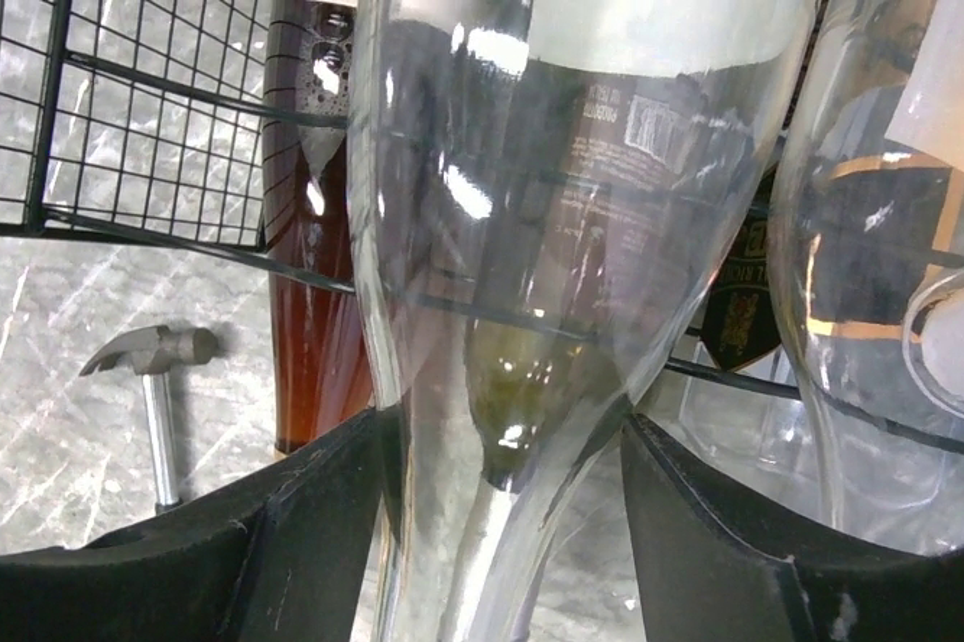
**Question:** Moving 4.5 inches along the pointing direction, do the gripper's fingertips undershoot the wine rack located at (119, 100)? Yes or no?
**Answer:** Yes

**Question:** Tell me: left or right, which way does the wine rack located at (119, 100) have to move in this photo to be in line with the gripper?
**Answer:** Right

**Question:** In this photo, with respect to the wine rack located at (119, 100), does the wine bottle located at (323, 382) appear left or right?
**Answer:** Right

